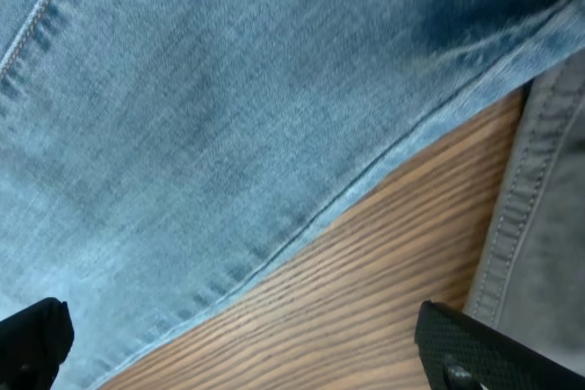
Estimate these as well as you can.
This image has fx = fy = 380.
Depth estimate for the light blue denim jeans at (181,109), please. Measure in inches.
roughly 5.8 in

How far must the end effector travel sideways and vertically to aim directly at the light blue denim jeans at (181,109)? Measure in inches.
left 1.0 in / up 1.4 in

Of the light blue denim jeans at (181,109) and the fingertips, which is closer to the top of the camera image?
the light blue denim jeans at (181,109)

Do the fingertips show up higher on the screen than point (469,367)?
yes

